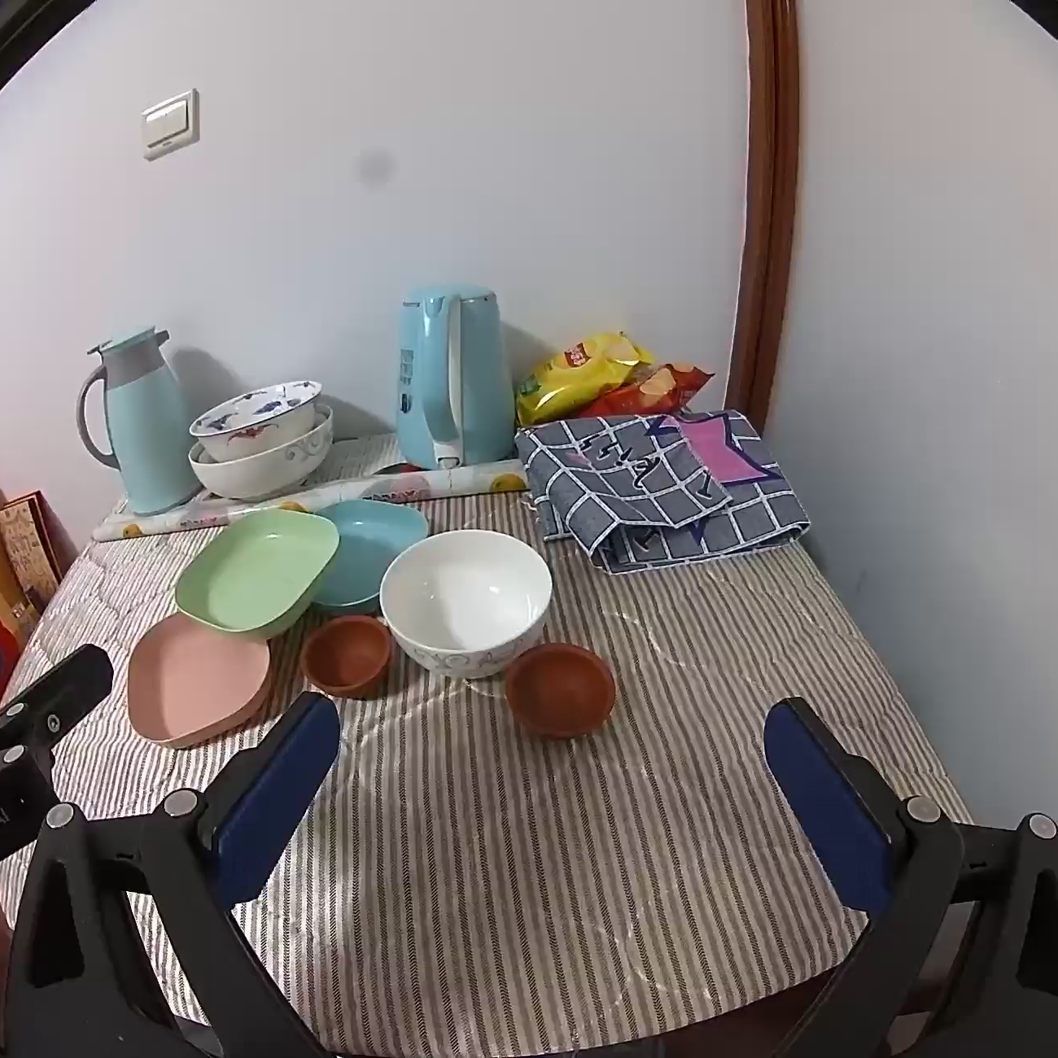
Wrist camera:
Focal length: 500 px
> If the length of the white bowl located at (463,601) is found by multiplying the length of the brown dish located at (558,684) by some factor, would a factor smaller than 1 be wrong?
Yes
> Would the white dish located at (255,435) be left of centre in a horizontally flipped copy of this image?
No
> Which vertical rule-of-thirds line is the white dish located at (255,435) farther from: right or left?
Right
